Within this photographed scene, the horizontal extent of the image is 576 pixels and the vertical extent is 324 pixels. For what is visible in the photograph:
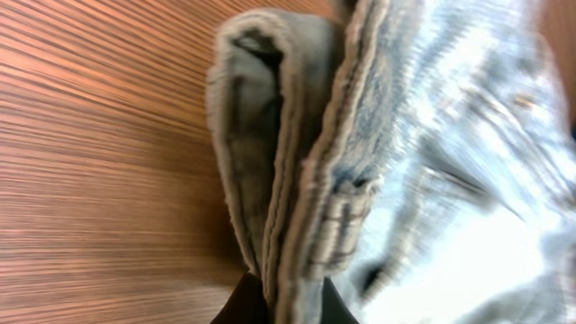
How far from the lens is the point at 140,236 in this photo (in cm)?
13.5

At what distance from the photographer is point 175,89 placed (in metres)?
0.126

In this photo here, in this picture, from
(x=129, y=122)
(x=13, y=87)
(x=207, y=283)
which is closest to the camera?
(x=13, y=87)

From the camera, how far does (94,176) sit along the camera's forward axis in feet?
0.385

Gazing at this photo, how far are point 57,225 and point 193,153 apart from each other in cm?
6.0

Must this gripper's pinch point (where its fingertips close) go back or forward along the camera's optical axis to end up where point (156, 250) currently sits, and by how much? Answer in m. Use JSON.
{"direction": "forward", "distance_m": 0.046}

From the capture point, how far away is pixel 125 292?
138 mm

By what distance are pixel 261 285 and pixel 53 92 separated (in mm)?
100

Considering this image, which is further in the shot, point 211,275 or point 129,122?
point 211,275

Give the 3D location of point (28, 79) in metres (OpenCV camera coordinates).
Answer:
(-0.089, -0.028, 0.098)

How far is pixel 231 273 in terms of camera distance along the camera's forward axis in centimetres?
17.3

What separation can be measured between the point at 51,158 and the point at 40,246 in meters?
0.036

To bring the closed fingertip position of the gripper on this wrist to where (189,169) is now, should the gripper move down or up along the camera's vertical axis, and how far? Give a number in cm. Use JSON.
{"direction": "up", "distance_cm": 3.0}

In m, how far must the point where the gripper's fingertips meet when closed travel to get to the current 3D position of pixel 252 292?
0.030

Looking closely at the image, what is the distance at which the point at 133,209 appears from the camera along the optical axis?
5.11 inches

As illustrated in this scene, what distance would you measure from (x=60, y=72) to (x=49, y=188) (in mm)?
44

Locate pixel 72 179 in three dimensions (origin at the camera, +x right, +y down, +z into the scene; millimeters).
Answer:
(-85, 7, 113)

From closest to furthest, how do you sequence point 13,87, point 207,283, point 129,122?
point 13,87 → point 129,122 → point 207,283

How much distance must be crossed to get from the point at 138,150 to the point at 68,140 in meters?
0.024

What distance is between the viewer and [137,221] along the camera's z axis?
5.21 inches

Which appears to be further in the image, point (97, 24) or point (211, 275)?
point (211, 275)

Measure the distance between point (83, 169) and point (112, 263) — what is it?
0.150ft

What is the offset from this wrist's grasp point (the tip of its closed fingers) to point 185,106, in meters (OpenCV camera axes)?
(-0.045, -0.059, 0.036)

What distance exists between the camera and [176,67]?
12.4 cm

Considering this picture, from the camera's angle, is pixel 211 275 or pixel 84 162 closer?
pixel 84 162

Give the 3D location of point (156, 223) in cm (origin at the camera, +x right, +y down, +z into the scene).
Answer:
(-6.3, 2.9, 13.8)

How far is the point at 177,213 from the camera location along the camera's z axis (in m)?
0.143
